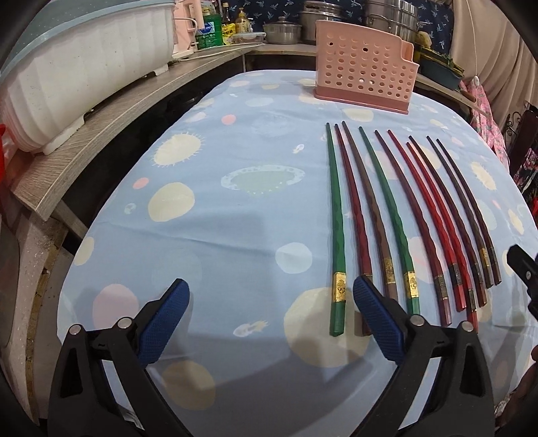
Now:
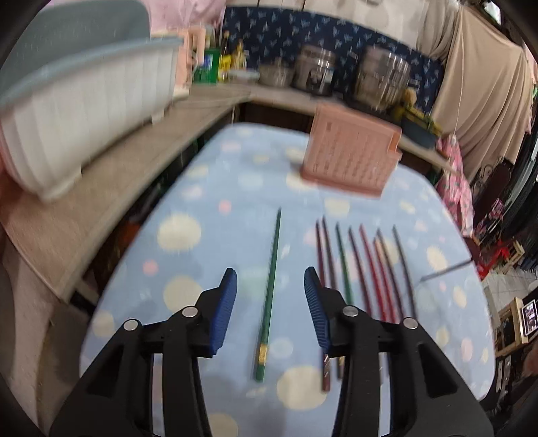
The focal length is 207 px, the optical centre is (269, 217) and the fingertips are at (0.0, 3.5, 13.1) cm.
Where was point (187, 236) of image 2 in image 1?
[186, 150]
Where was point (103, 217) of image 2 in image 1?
[94, 137]
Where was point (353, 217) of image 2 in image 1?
[378, 124]
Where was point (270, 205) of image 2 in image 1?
[280, 116]
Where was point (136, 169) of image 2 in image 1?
[134, 101]
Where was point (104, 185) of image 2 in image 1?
[102, 119]
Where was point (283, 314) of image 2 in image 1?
[298, 212]
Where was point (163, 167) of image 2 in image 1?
[161, 95]
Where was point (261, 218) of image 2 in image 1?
[270, 125]
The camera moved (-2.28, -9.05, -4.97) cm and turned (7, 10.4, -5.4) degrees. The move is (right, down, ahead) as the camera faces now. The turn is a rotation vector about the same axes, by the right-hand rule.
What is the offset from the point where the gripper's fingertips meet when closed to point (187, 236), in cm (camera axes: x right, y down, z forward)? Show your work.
Same point in image 1: (186, 150)
Lens distortion: too large to triangulate
Depth by eye ≈ 26.0 cm
Right of the camera ≈ -11.0 cm
Down from the camera ≈ 2.5 cm
Offset = (right, down, depth) − fingertips = (-11.0, 2.5, 26.0) − (0.0, 3.5, 13.1) = (-11.0, -1.0, 12.9) cm
If I closed now, would that point be between the fingertips? no
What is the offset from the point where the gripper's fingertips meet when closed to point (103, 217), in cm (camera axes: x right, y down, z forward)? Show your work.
Same point in image 1: (94, 137)
Lens distortion: too large to triangulate
Depth by eye ≈ 17.8 cm
Right of the camera ≈ -18.8 cm
Down from the camera ≈ -0.1 cm
Offset = (right, down, depth) − fingertips = (-18.8, -0.1, 17.8) − (0.0, 3.5, 13.1) = (-18.8, -3.6, 4.7) cm
If I closed now, would that point be between the fingertips? no
